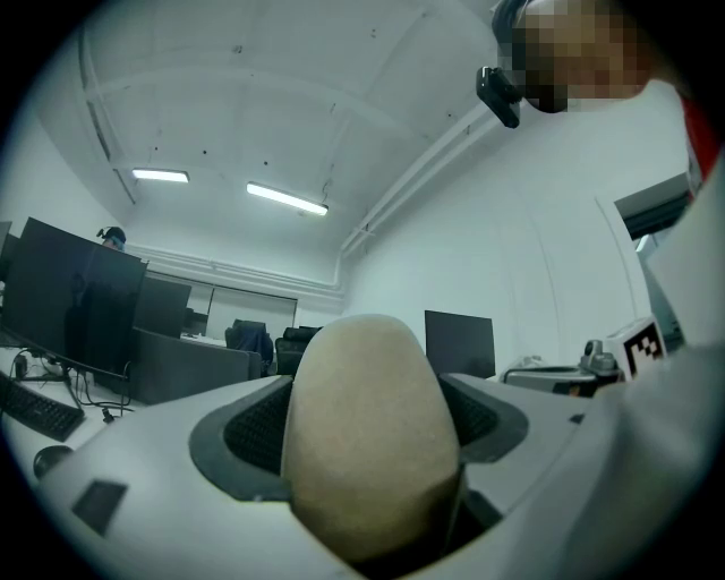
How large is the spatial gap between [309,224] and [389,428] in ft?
12.07

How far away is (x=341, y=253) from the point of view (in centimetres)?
332.7

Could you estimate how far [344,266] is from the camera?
373.9 cm

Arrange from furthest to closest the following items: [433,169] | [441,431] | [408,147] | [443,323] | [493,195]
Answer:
1. [408,147]
2. [433,169]
3. [493,195]
4. [443,323]
5. [441,431]

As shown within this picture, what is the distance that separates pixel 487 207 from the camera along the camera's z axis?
1.28 meters

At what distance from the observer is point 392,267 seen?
239.9 centimetres

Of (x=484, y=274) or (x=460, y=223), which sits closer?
(x=484, y=274)

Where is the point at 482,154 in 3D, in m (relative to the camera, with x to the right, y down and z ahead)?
(1.257, -1.441, 1.315)

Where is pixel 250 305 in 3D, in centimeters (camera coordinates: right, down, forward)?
(-221.7, 30.6, 300.3)

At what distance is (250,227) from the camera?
3.02m

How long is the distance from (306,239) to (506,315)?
3.60m

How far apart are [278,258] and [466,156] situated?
347.9cm

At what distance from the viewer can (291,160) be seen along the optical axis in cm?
200.7

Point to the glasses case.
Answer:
(370,436)

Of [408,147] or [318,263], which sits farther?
[318,263]

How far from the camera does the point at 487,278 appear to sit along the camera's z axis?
123.0 cm

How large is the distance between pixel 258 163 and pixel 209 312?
2.77m

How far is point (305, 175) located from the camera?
7.427 ft
